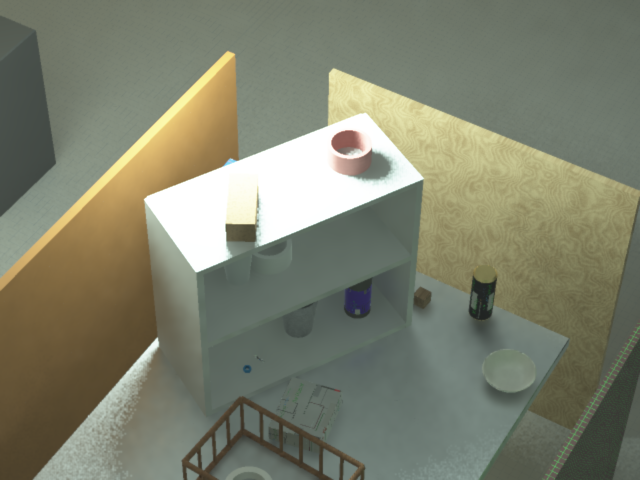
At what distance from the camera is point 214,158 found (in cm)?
360.7

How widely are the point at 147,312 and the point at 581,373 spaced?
113.3cm

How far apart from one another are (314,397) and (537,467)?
98.9 centimetres

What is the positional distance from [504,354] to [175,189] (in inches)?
32.26

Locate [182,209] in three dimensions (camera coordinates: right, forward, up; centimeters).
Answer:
(-27.1, 311.1, 6.0)

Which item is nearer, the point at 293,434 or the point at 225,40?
the point at 293,434

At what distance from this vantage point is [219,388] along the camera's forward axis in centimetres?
336.2

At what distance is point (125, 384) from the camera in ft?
11.107

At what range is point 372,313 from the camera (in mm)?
3511

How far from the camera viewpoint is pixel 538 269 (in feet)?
12.555

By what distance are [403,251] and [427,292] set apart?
8.84 inches

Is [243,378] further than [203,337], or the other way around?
[243,378]

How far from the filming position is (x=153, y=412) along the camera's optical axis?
333.5 cm

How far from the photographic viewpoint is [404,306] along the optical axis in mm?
3466

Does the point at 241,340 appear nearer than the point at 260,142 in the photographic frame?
Yes

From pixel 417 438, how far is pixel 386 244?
41.3 cm

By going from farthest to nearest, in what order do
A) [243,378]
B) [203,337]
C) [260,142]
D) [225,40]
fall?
[225,40]
[260,142]
[243,378]
[203,337]

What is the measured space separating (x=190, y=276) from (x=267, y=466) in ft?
1.528

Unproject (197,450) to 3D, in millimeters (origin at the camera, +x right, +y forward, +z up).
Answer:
(-242, 3124, -416)

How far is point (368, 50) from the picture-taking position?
205.29 inches

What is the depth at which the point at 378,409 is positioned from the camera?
3.348 metres

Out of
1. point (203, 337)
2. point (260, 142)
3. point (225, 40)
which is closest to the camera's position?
point (203, 337)

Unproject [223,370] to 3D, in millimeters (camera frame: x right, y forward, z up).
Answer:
(-207, 3396, -280)
